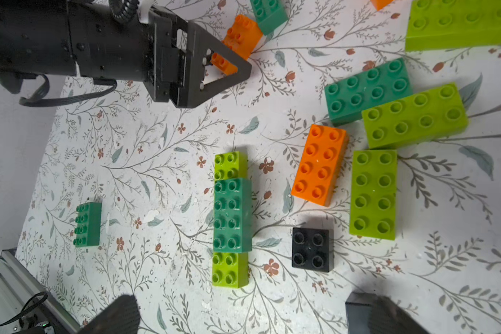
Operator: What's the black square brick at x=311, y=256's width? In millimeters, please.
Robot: approx. 32 millimeters
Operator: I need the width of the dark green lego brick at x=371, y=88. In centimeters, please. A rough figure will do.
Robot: approx. 3 centimeters
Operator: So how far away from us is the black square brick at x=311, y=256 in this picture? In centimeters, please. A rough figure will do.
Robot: approx. 20 centimeters
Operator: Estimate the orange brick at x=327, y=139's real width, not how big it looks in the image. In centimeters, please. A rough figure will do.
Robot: approx. 3 centimeters
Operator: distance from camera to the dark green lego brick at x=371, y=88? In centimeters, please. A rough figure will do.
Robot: approx. 20 centimeters
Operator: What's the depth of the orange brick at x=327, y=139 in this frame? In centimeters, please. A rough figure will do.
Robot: approx. 21 centimeters
